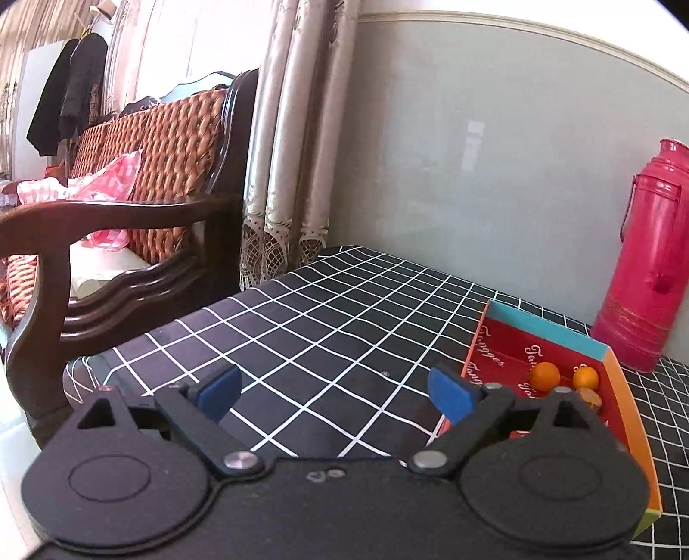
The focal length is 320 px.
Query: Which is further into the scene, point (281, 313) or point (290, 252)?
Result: point (290, 252)
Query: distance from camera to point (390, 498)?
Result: 4.9 cm
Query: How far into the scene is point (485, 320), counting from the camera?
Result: 32.8 cm
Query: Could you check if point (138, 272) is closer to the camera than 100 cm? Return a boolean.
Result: true
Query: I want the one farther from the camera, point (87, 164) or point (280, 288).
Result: point (87, 164)
